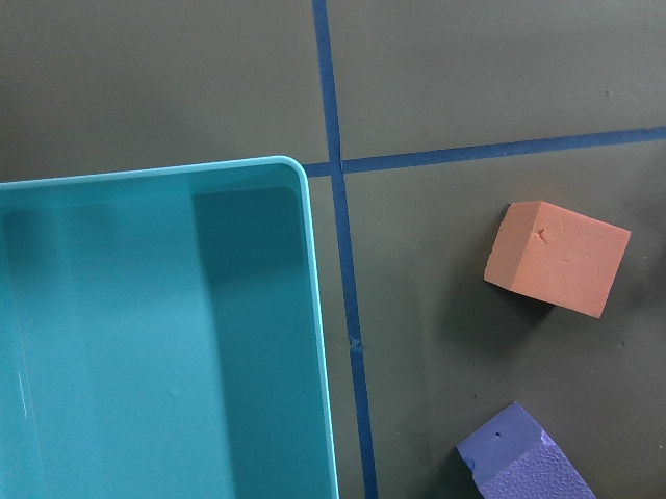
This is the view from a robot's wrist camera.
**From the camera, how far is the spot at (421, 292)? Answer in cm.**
Approximately 36.9 centimeters.

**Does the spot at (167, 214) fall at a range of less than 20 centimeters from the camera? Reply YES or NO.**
NO.

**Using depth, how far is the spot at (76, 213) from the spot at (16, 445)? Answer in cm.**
Approximately 18.4 centimeters.

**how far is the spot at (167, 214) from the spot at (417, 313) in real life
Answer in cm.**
Approximately 20.2 centimeters.

